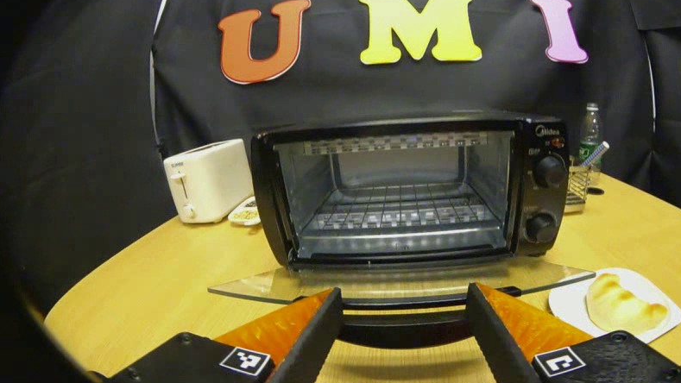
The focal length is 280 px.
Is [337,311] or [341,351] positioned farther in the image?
[341,351]

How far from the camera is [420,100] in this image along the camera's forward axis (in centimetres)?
61.4

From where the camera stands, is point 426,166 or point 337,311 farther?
point 426,166

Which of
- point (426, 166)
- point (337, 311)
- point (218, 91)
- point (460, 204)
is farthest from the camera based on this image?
point (218, 91)

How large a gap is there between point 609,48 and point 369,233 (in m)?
0.952

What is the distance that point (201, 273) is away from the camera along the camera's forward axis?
33.1 centimetres

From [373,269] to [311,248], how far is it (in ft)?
0.247

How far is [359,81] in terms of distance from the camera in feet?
2.067

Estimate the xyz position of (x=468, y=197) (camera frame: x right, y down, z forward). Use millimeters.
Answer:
(179, 10, 359)

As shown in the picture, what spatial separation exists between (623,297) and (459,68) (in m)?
0.644

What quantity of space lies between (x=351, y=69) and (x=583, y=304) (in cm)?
69.0

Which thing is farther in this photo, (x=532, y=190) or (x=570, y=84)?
(x=570, y=84)

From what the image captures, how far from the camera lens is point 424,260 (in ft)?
0.890

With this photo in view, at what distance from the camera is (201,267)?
34.4 cm

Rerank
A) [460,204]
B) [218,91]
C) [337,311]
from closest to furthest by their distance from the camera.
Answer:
[337,311], [460,204], [218,91]

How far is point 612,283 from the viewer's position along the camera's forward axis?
14.7 centimetres

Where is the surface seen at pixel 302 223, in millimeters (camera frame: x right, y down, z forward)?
(-46, 43, 324)

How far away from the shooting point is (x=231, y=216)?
0.488 meters

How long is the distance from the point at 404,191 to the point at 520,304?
0.328 meters

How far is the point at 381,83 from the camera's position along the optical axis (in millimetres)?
621

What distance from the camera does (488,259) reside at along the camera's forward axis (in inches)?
9.98

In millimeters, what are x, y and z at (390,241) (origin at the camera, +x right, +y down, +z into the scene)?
(53, 64, 295)

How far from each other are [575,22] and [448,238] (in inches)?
32.70
